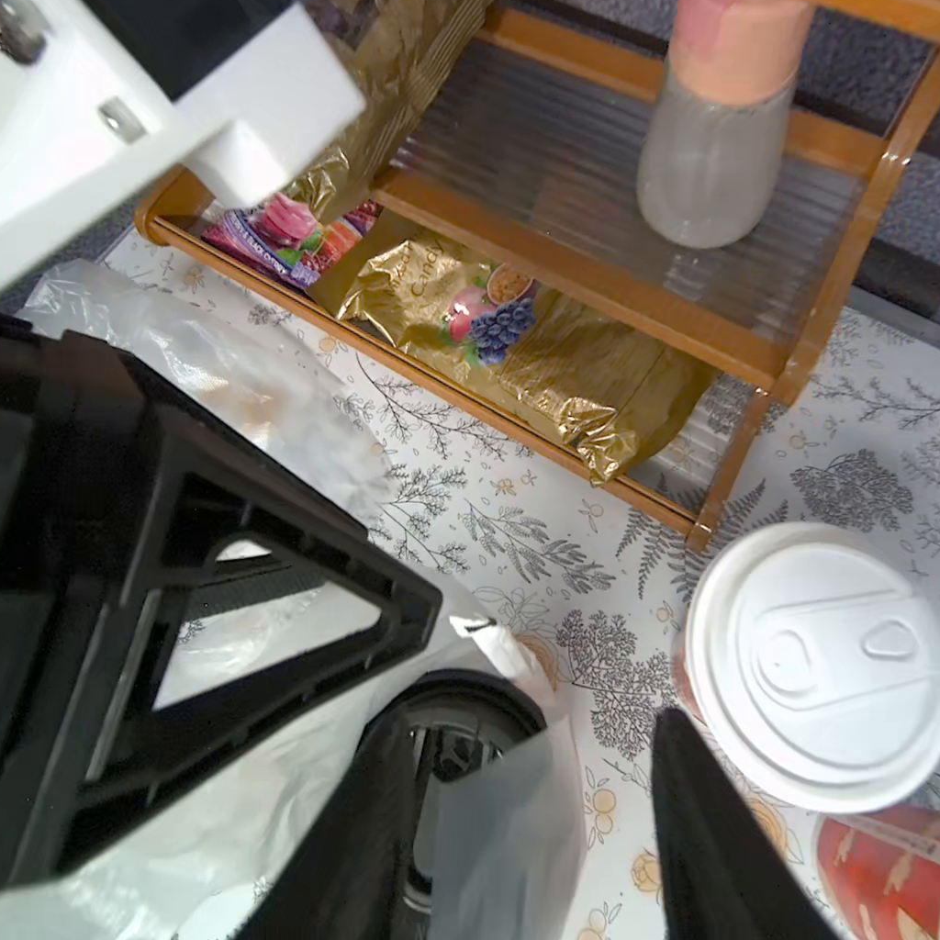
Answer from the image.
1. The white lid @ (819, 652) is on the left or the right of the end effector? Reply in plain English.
Easy: right.
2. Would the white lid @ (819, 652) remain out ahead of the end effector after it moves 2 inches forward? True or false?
true
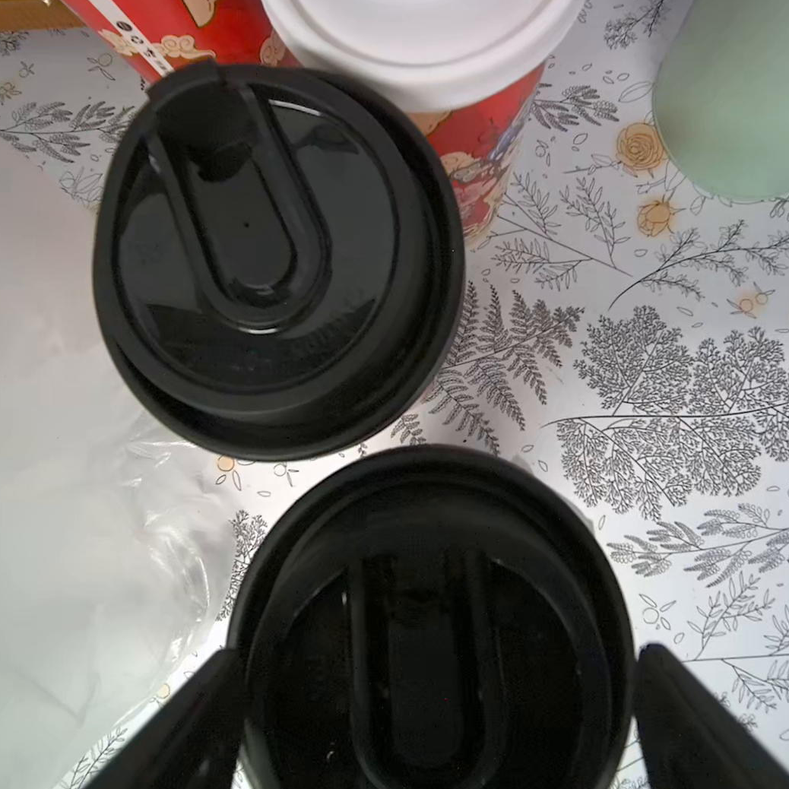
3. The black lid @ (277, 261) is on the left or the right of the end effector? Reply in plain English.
Easy: left.
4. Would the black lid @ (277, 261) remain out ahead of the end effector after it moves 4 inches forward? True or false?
false
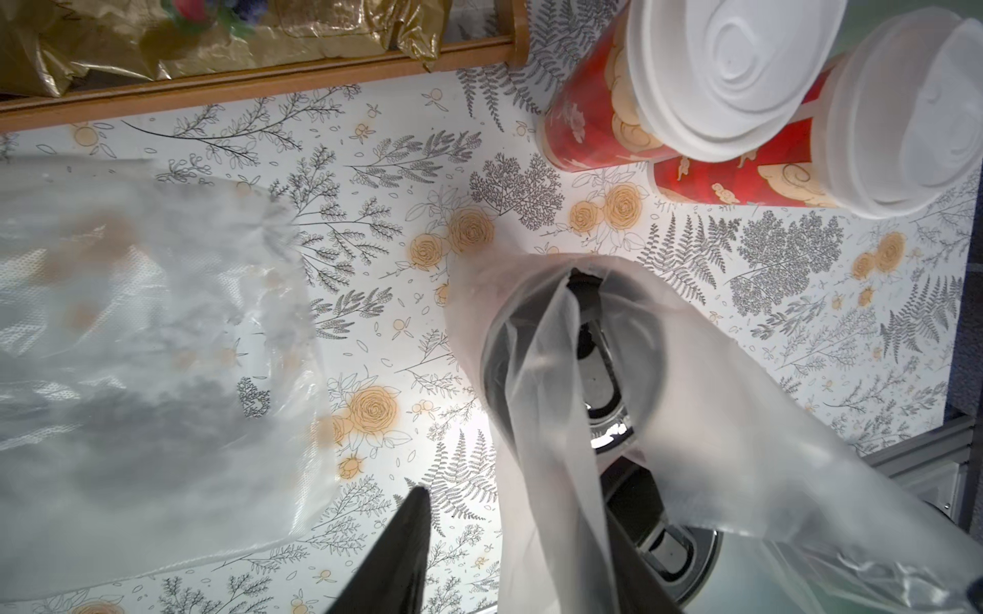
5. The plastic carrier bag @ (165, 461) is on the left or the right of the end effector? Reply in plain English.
Easy: left.
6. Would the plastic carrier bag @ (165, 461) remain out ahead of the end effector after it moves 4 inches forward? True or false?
true
